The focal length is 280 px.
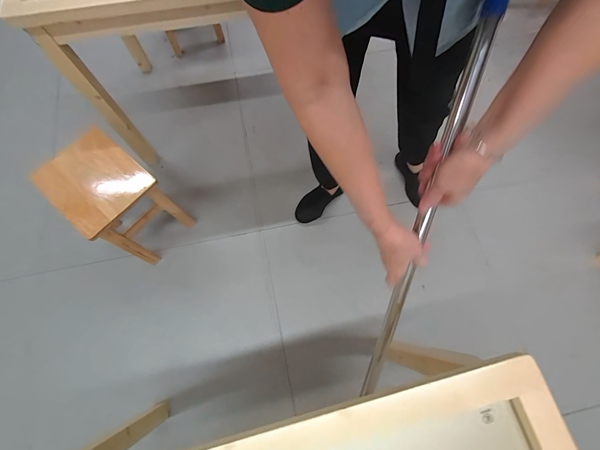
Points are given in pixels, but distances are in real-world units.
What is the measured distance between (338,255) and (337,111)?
2.455ft

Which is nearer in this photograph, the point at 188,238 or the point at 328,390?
the point at 328,390

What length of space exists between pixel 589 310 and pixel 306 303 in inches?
42.32

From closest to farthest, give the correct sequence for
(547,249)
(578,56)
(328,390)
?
(578,56) < (328,390) < (547,249)

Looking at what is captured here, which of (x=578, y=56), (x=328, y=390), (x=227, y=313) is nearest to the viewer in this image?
(x=578, y=56)

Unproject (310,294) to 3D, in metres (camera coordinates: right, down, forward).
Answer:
(0.038, 0.254, 1.020)

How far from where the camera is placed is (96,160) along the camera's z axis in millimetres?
779

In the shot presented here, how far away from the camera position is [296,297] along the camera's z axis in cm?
101.7

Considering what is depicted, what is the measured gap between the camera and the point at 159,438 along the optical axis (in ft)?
2.722

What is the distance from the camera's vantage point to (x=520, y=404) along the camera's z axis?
36.9 centimetres

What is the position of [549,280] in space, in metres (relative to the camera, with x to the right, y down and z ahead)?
(1.029, 0.228, 1.150)

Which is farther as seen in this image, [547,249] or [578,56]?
[547,249]

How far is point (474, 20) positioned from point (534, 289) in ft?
3.836

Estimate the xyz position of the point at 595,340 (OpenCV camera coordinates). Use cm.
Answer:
(106.2, 41.3, 100.3)

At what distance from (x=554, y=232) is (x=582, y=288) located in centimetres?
24.9

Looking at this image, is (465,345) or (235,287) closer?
(235,287)

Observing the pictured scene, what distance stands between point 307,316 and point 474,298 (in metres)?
0.810

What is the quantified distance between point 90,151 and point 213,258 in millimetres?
480

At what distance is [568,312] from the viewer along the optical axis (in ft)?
3.518

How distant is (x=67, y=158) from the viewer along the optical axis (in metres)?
0.743

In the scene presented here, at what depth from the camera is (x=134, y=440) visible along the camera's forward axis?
665 mm

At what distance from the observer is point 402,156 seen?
103.7cm

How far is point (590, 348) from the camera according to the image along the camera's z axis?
98.4 centimetres
